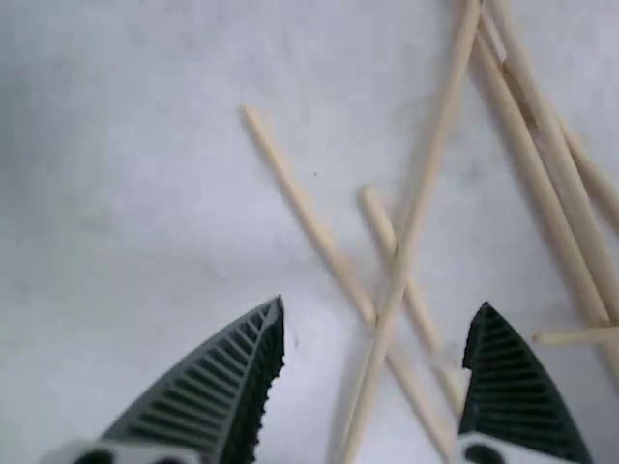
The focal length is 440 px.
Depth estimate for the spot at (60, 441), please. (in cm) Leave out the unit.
18.7
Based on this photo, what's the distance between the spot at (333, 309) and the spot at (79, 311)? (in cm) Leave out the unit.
9.9
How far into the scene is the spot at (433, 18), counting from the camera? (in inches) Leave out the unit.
5.7
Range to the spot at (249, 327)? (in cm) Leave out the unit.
11.3
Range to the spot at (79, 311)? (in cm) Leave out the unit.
17.2
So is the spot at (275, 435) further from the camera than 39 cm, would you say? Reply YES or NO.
NO
